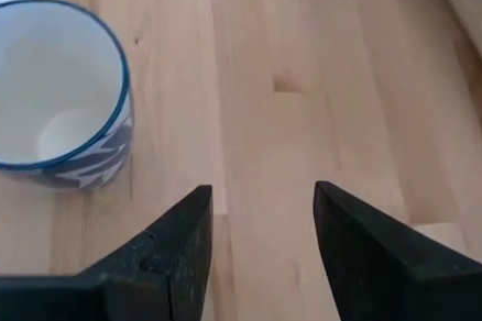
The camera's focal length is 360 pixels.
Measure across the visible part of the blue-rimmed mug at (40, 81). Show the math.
True size ≈ 8.6 cm
Edge pixels: (7, 173), (69, 3)
Apparent size = √((69 - 7)² + (173 - 3)²) = 181 px
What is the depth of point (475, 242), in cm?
28.2
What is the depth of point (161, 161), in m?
0.264
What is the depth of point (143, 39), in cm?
29.5
